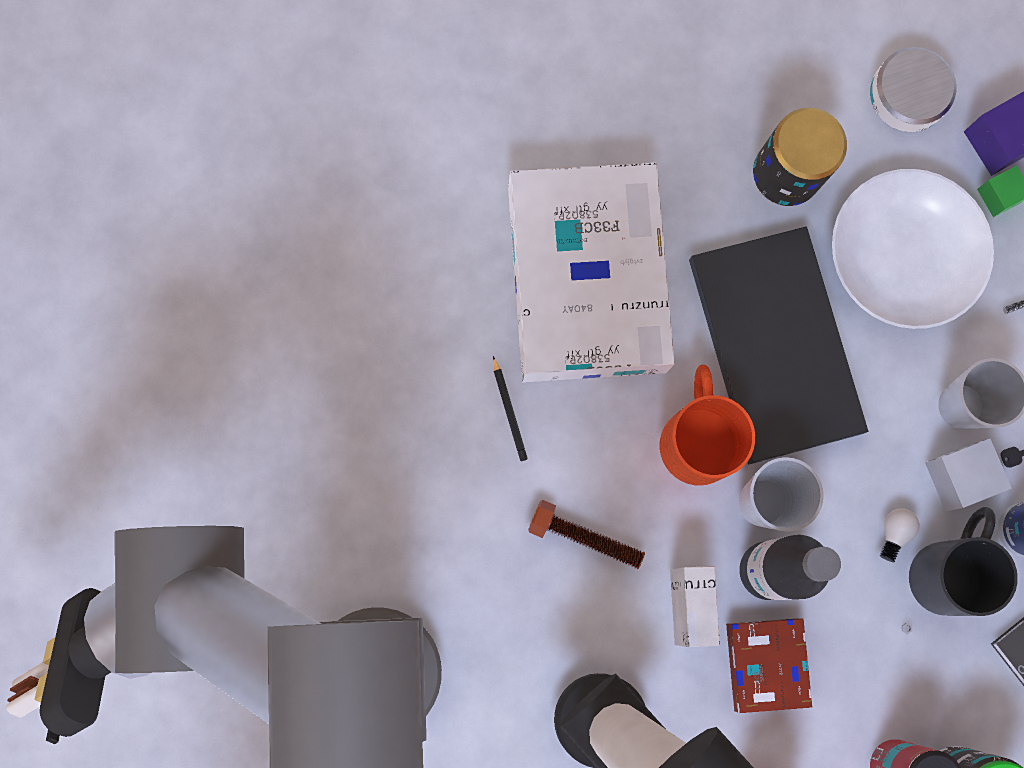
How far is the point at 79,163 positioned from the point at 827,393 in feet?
2.659

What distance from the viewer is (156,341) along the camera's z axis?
5.177 ft

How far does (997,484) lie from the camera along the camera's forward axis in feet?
5.058

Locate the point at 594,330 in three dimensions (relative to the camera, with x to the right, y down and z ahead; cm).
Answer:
(8.3, -5.4, 154.0)

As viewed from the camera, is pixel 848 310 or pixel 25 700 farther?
pixel 848 310

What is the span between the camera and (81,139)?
1605 millimetres

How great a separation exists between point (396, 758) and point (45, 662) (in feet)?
1.416

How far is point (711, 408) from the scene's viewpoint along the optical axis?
1.569m

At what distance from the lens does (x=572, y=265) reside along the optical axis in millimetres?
1548

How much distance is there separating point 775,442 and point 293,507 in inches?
19.48

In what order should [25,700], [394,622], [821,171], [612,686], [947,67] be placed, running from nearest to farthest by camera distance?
1. [394,622]
2. [25,700]
3. [612,686]
4. [821,171]
5. [947,67]

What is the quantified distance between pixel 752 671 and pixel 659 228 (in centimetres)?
45.3

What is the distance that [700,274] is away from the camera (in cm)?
159.2

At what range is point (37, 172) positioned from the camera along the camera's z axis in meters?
1.598

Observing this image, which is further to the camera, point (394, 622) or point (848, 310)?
point (848, 310)

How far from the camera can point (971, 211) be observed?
161.2 cm

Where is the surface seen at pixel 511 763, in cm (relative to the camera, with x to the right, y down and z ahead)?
(-0.1, 37.8, 153.3)
